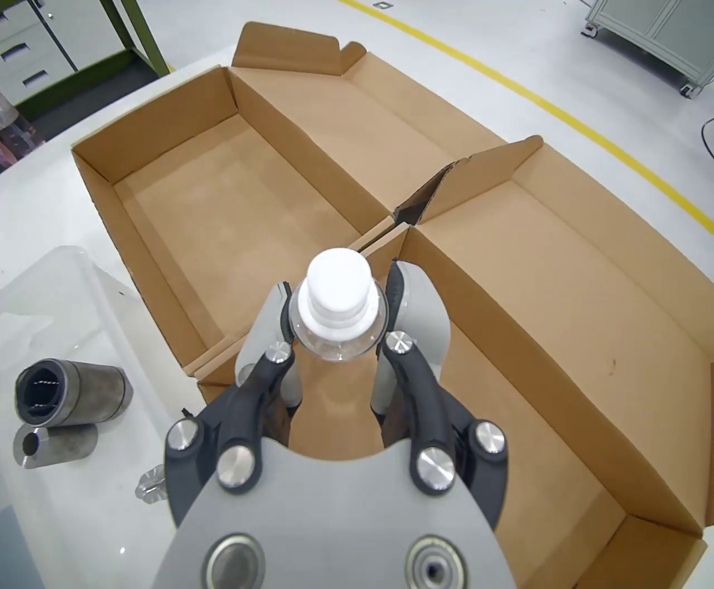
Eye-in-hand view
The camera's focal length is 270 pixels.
(1) Would you say the surface at <144, 46> or the steel sleeve at <70, 390> is farther from the camera?
Solution: the surface at <144, 46>
(2) Let me check the distance from the surface at <144, 46> to the steel sleeve at <70, 390>.
Solution: 77.5 centimeters
(3) Roughly how far is the surface at <512, 464> from the surface at <228, 250> in the actual scene?
Solution: 35.4 centimeters
(4) Compute the depth of the surface at <493, 210> in camera coordinates.
Solution: 27.8 centimeters
(5) I need to know: is the surface at <140, 534> over 10 centimeters from the camera? Reply YES or NO.
Solution: YES
(6) The surface at <228, 250> closer than the surface at <191, 16>? Reply YES or NO.
Solution: YES
(7) Estimate the true distance between the surface at <191, 16> and the surface at <493, 210>.
Solution: 270.3 centimeters
(8) The surface at <140, 534> is how far from the surface at <628, 193>?
Solution: 191.7 centimeters
